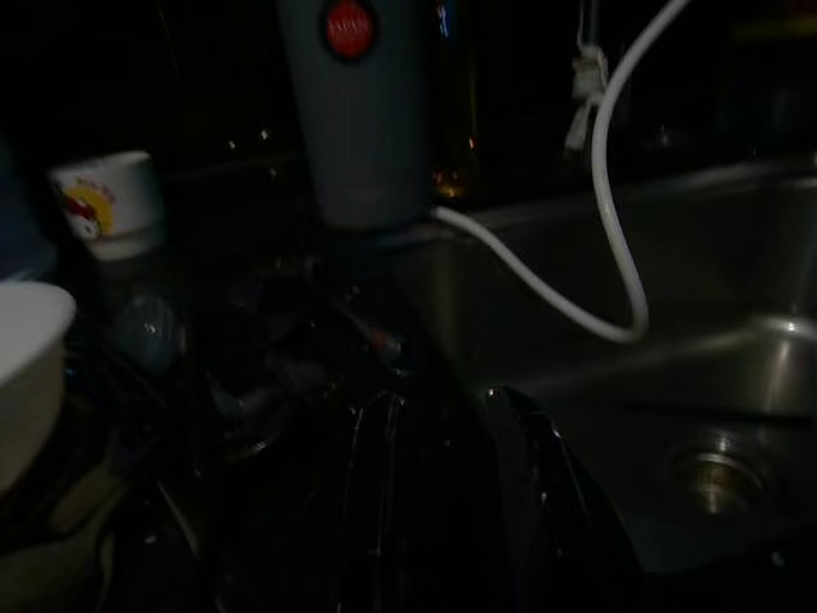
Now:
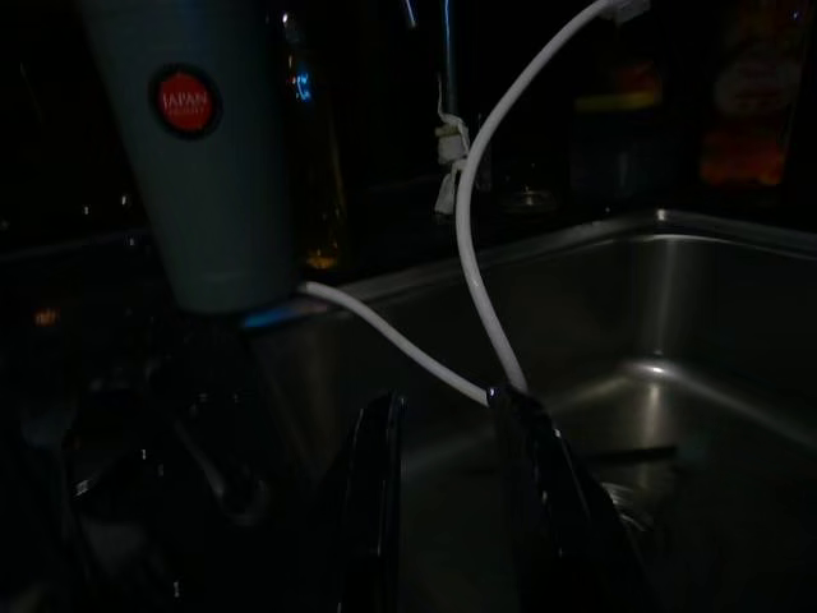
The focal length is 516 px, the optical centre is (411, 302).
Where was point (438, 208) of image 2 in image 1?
[568, 143]
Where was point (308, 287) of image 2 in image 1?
[438, 212]
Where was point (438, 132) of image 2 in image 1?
[575, 64]
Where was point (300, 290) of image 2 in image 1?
[431, 214]
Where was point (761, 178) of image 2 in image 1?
out of view
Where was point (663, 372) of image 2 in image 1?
[797, 330]
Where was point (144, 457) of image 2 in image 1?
[313, 326]
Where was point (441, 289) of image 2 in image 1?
[566, 222]
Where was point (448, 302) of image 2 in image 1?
[572, 236]
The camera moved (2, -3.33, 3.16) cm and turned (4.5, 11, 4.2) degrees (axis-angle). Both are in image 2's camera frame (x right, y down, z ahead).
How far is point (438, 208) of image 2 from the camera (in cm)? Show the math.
Same point in image 1: (568, 143)
Lens distortion: small
With the camera's turn undone = (568, 143) rotated by (-4.5, -11, -4.2) degrees = (453, 184)
Disparity in y = 184 - 208 = -24 px
Pixels from centre = 184 - 302 = -118 px
Depth = (focal length × move down - pixels from centre × move ahead) / disparity = (516 × (-3.33) - (-118) × 3.16) / (-24) = (-1718.28 - (-372.88)) / (-24) = -1345.4 / (-24) = 56.1 cm
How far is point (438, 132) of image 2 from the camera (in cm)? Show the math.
Same point in image 1: (575, 64)
Lens distortion: small
With the camera's turn undone = (575, 64) rotated by (-4.5, -11, -4.2) degrees = (453, 112)
Disparity in y = 112 - 132 = -20 px
Pixels from centre = 112 - 302 = -190 px
Depth = (focal length × move down - pixels from centre × move ahead) / disparity = (516 × (-3.33) - (-190) × 3.16) / (-20) = (-1718.28 - (-600.4)) / (-20) = -1117.88 / (-20) = 55.9 cm
